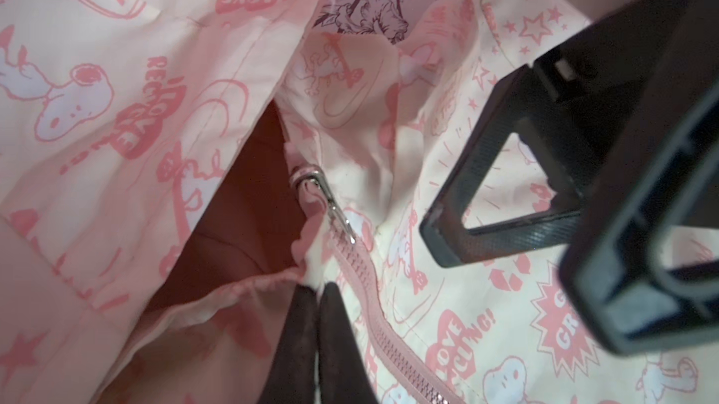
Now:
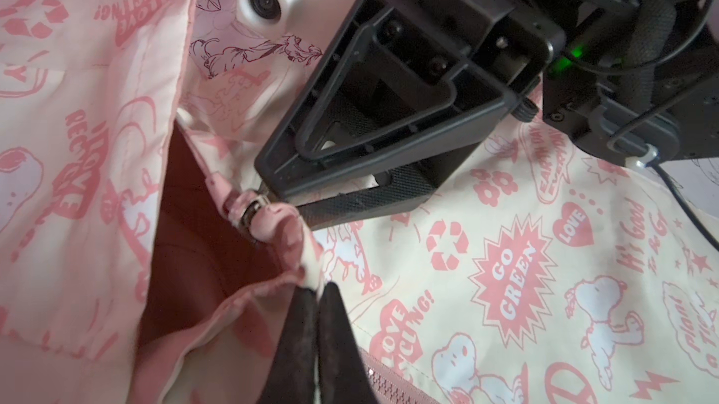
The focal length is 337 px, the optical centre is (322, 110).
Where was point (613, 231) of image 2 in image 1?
hidden
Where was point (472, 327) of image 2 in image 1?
[526, 351]
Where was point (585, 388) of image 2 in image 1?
out of view
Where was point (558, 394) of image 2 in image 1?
out of view
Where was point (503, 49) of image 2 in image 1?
moved
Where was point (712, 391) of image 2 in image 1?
out of view
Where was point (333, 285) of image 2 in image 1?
on the gripper
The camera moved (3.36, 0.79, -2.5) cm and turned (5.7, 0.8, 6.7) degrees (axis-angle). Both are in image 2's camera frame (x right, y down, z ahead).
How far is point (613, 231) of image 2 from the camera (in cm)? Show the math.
Same point in image 1: hidden, so can't triangulate
Depth ≈ 25.4 cm
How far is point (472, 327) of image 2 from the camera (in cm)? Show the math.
Same point in image 1: (526, 351)
Lens distortion: small, but non-square pixels can throw off triangulation
Depth ≈ 19.2 cm
